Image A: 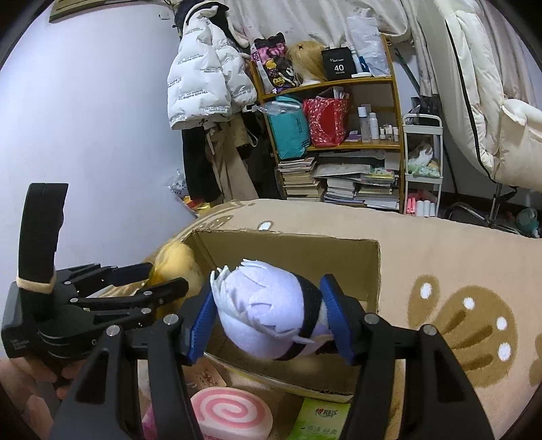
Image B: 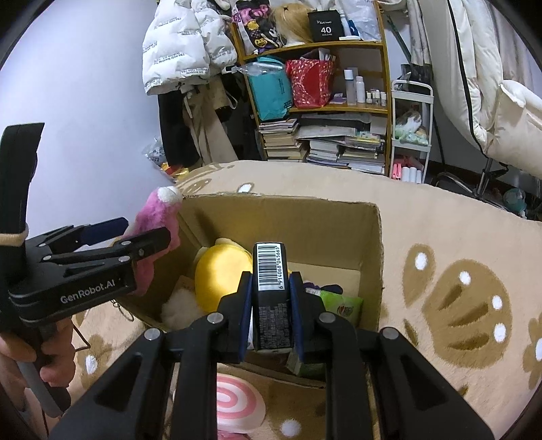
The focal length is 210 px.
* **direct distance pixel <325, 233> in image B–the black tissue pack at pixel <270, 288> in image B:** 114 mm
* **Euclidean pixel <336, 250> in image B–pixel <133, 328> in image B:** 306 mm
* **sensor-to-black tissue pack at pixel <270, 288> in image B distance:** 108 mm
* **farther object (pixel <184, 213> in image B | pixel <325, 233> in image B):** Pixel <184, 213> in image B
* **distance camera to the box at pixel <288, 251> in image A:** 238 mm
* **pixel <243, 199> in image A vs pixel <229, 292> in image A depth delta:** 1150 mm
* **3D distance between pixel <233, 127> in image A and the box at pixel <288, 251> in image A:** 1037 mm
